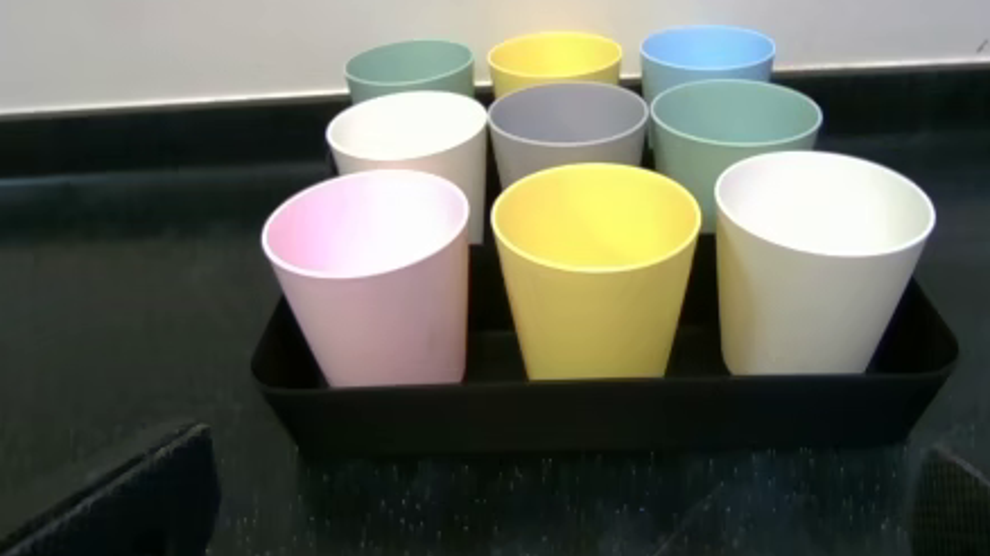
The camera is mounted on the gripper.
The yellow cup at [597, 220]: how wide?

around 6.5 cm

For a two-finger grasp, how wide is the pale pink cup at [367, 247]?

around 6.8 cm

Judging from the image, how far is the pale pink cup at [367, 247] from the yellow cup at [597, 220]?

around 9.7 cm

